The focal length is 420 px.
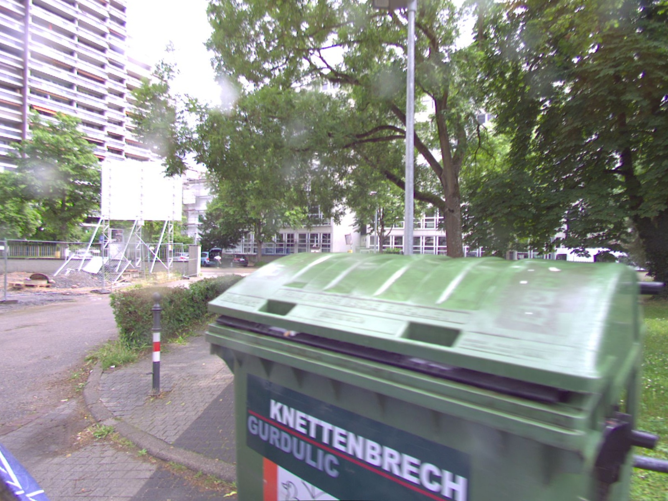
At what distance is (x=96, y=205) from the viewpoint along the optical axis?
1148 inches

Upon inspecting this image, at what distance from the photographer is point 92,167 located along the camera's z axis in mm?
29205

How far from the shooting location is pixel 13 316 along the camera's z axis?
35.0ft

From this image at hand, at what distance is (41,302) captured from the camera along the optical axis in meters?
14.2

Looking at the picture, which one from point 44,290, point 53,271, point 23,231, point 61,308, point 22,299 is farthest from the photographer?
point 23,231

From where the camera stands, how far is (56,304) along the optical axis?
13.7m

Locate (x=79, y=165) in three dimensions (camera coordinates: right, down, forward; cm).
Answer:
(-1932, -574, 2806)

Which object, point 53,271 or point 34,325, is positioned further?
point 53,271

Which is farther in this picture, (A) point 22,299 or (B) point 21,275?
(B) point 21,275

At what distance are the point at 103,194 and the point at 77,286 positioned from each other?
13.8m

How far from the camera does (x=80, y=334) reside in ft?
26.3

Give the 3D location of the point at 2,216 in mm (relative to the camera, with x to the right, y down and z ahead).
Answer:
(-39295, -3720, 44124)

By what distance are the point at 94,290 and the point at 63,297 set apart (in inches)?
149

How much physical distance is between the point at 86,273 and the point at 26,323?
14.2m

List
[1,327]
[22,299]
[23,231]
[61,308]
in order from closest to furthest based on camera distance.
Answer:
[1,327] → [61,308] → [22,299] → [23,231]

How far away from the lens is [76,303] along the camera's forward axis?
1405cm

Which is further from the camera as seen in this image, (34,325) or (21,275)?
(21,275)

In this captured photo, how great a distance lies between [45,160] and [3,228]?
2705cm

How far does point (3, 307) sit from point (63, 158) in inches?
914

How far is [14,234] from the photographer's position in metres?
45.5

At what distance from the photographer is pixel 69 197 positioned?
1091 inches

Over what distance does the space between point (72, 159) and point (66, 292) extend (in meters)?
15.9

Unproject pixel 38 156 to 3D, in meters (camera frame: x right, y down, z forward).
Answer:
(-23.01, -6.64, 28.89)
